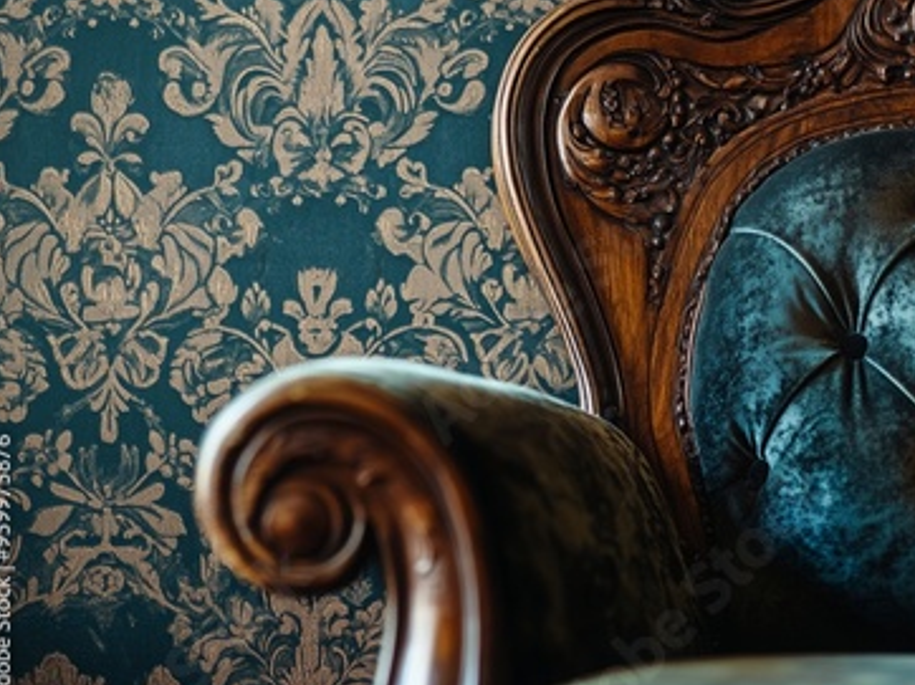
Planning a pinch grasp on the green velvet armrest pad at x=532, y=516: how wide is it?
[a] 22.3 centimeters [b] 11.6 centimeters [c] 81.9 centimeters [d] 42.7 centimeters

b

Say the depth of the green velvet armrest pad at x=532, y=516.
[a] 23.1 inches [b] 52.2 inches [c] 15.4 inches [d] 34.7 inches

b

